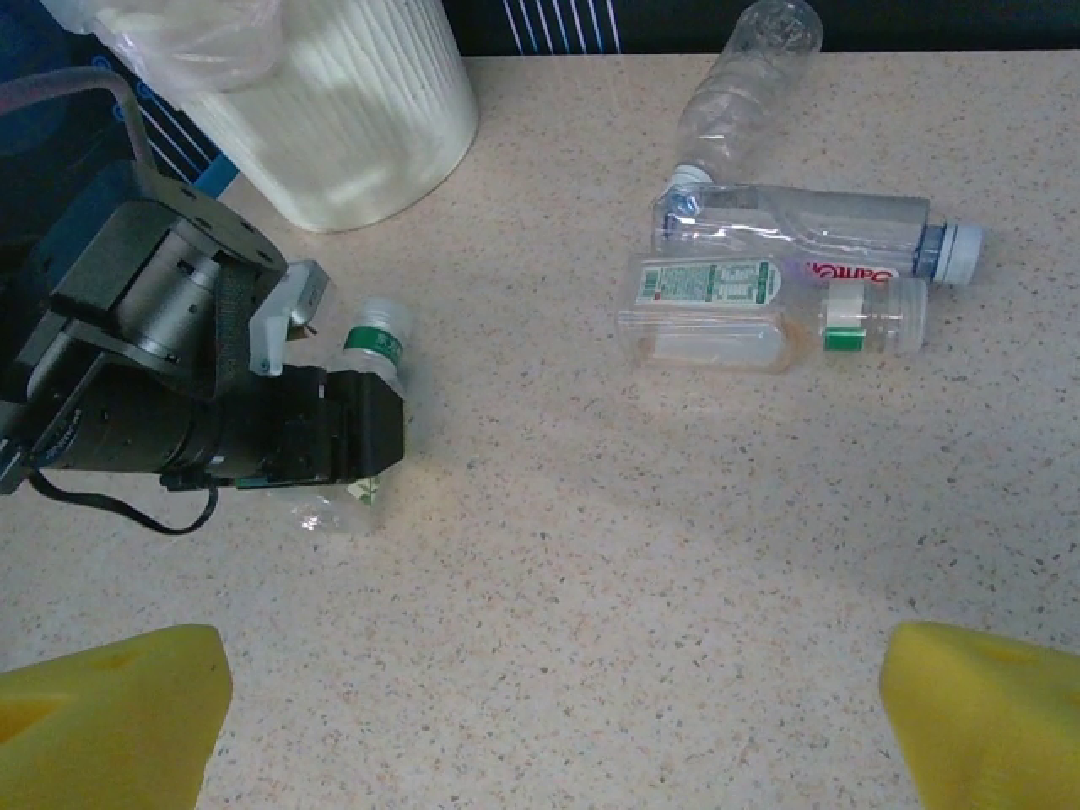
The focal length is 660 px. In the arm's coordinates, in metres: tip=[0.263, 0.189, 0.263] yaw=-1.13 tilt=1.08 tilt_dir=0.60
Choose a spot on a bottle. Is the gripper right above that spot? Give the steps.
Bottle: pixel (702, 311)
Spot straight below the gripper: (718, 791)
Offset right in the picture ≈ 0.031 m (measured parallel to the ground, though from here the point appears left of the landing spot)
Offset up in the picture ≈ 0.224 m
Picture right, in the arm's axes = (cos(yaw), sin(yaw)) = (cos(-1.13), sin(-1.13)) = (0.427, -0.904)
Picture up, in the arm's axes = (-sin(yaw), cos(yaw)) = (0.904, 0.427)
Move = offset right * picture right + offset up * picture up = 0.031 * (0.427, -0.904) + 0.224 * (0.904, 0.427) = (0.216, 0.068) m
New position = tip + move = (0.263, 0.189) + (0.216, 0.068) = (0.479, 0.257) m
Length of the move = sqrt(0.216^2 + 0.068^2) = 0.226 m
Lined up (within 0.02 m)? 0.226 >= 0.02, so no
